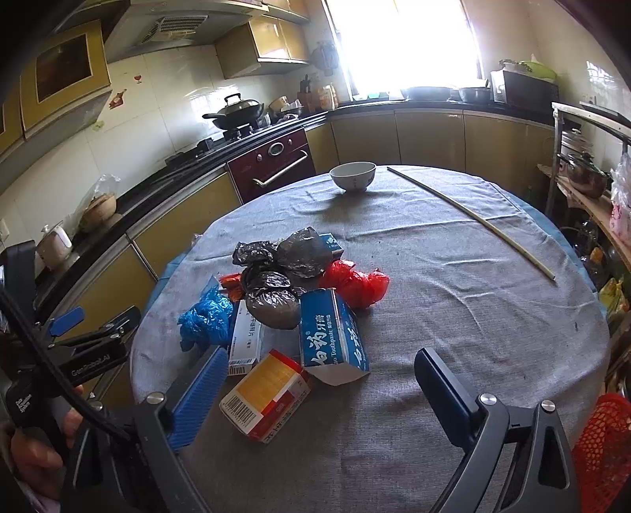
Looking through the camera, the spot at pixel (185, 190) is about 61.9 centimetres away.
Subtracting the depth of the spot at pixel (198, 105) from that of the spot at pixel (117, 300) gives -57.8 centimetres.
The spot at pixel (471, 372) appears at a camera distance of 19.6 centimetres.
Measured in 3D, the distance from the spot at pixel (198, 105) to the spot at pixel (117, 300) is 125.7 centimetres.
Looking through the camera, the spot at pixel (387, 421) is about 18.9 centimetres away.
